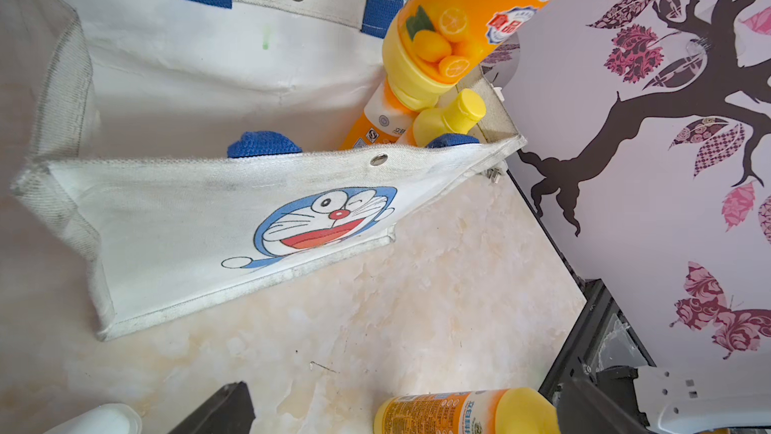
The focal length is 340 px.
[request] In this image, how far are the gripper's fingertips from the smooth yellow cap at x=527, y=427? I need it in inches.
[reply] 6.8
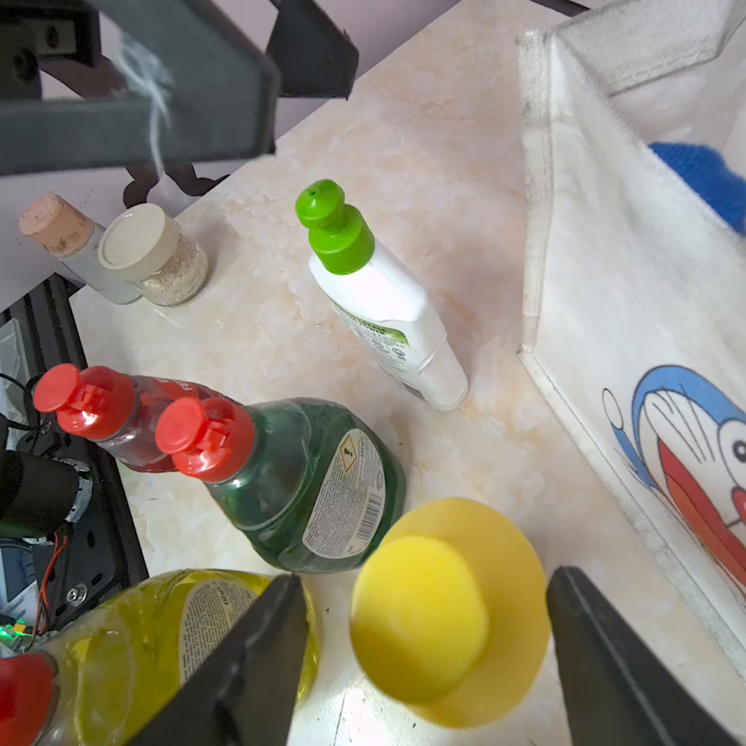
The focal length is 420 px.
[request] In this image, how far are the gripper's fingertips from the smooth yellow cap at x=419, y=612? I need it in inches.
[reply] 0.6
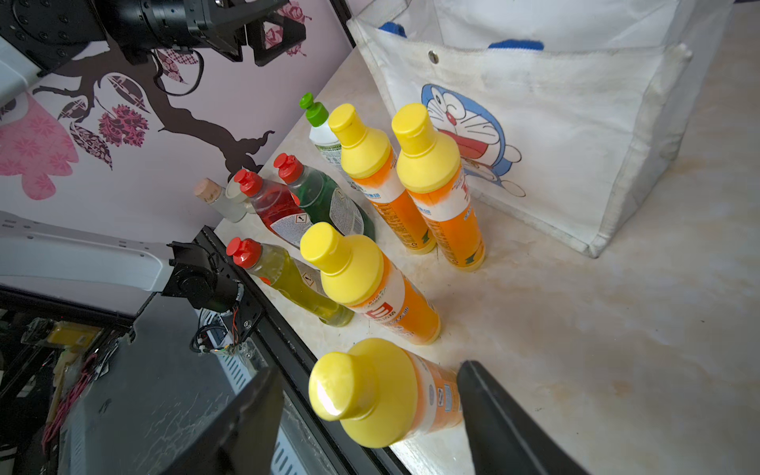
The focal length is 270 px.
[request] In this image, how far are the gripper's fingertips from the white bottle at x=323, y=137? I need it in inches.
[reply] 14.6
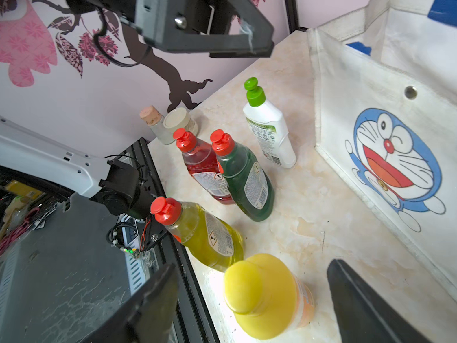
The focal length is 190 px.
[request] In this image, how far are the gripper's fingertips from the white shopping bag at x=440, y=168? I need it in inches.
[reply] 7.7
